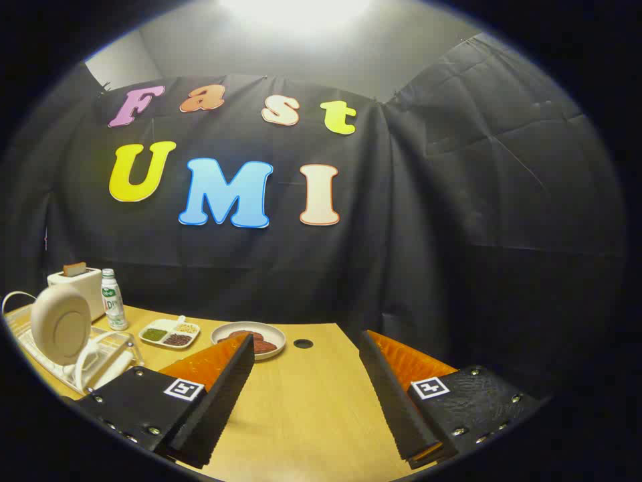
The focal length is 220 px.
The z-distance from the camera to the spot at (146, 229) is 62.6 cm.
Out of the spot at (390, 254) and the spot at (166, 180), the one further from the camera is the spot at (390, 254).
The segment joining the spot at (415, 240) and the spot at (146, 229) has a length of 104.1 cm.
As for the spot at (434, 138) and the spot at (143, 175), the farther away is the spot at (434, 138).
